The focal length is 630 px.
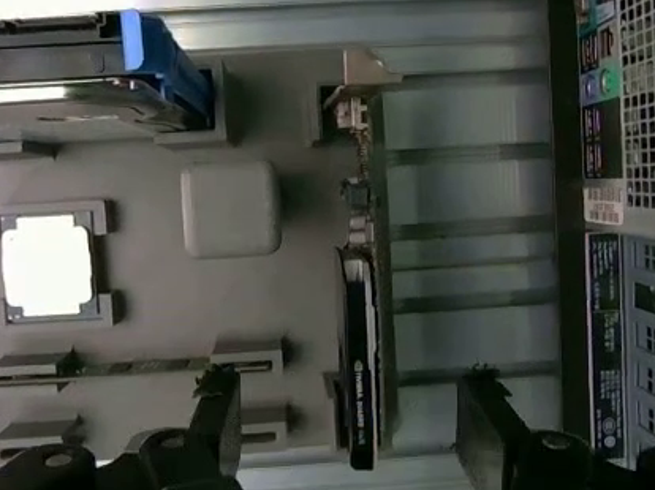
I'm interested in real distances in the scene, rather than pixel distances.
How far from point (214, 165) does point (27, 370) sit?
184 millimetres

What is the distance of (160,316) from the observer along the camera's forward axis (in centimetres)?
32.7

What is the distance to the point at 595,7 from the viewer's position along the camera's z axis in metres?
0.292

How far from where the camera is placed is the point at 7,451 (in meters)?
0.312

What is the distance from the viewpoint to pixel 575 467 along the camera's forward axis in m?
0.096

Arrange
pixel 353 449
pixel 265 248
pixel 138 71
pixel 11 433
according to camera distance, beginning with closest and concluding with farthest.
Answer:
1. pixel 138 71
2. pixel 265 248
3. pixel 353 449
4. pixel 11 433

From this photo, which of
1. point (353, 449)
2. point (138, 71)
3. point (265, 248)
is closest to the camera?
point (138, 71)

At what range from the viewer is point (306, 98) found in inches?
12.35

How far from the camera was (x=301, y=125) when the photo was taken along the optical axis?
32.2 cm

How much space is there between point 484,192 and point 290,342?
0.131 metres

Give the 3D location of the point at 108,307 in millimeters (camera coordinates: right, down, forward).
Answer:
(-111, 31, 313)

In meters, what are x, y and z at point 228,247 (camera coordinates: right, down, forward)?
(-0.030, 0.001, 0.186)

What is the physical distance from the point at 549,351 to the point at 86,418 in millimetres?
250

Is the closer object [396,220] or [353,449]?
[353,449]

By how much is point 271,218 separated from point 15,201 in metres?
0.196

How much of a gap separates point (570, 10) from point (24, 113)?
260mm

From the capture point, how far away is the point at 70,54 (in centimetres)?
17.0

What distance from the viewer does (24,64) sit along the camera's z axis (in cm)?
16.9

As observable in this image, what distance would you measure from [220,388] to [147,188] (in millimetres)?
201

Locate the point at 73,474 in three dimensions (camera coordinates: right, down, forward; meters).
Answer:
(-0.038, 0.035, 0.095)

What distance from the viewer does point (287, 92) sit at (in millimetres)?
320

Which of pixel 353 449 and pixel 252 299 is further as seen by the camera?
pixel 252 299

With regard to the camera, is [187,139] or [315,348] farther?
[315,348]
